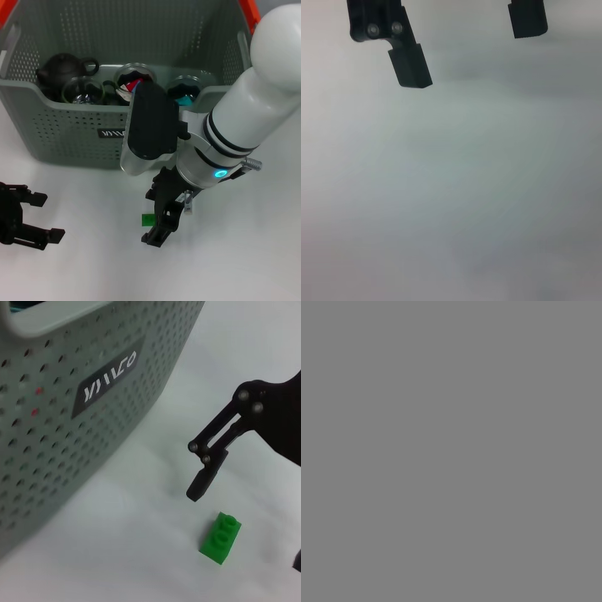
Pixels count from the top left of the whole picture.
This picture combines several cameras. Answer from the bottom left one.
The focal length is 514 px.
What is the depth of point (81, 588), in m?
0.271
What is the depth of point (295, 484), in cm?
37.7
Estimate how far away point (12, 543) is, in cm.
26.0
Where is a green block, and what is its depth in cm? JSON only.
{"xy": [221, 537], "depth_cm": 30.9}
